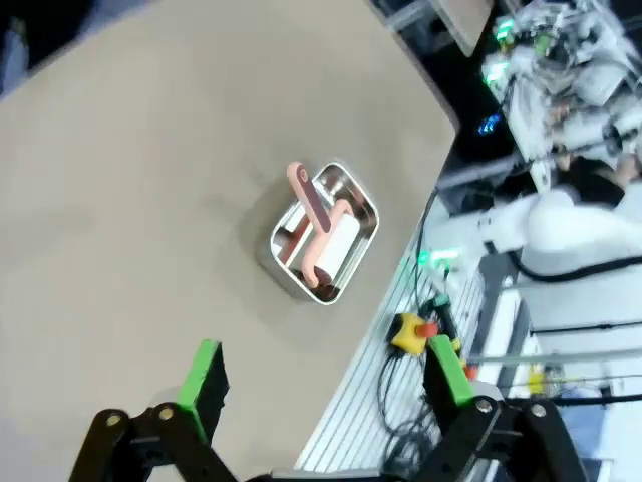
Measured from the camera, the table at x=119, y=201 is 36.2 cm away.
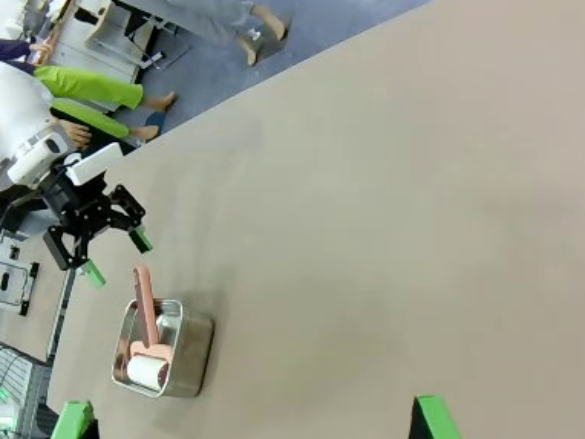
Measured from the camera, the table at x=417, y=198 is 50.5 cm away.
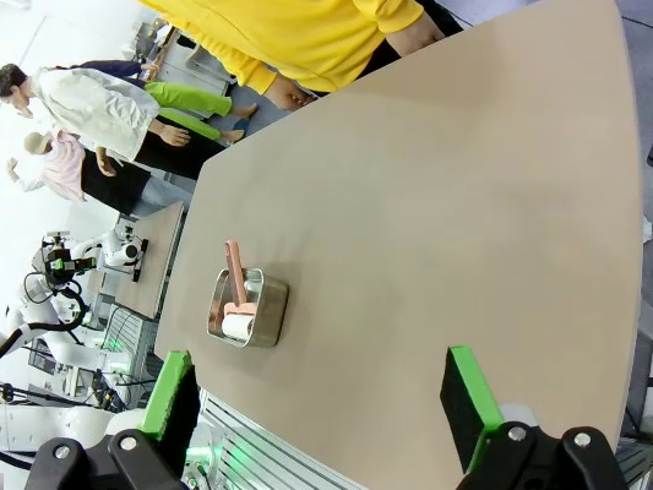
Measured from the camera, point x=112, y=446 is 8.8 cm away.
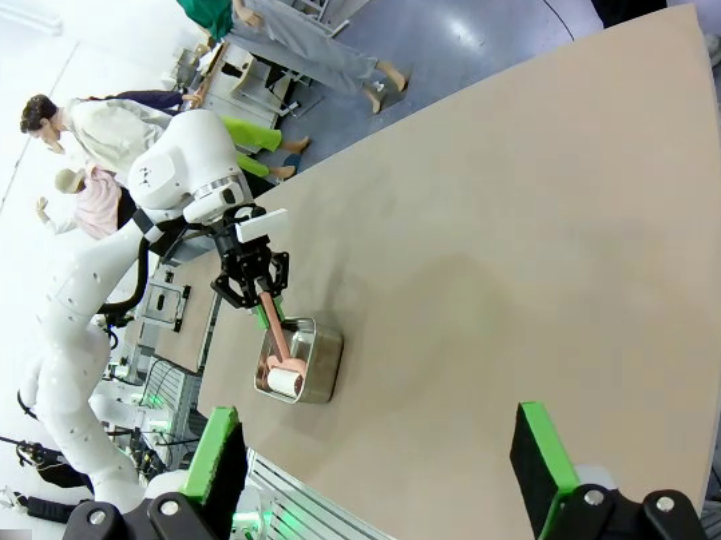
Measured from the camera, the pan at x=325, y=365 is 66.9 cm away.
